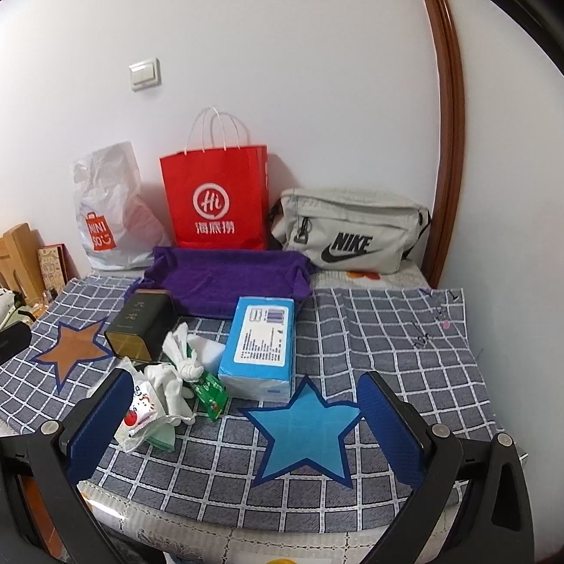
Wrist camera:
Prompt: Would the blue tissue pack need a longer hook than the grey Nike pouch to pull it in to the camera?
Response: no

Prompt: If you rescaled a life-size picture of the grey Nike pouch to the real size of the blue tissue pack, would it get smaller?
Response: yes

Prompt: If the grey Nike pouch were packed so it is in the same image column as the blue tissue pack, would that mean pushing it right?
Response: no

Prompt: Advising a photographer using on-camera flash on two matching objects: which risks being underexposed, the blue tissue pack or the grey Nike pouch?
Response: the grey Nike pouch

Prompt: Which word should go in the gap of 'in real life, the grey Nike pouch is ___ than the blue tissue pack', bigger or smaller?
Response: bigger

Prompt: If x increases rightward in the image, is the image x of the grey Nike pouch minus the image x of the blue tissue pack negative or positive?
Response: positive

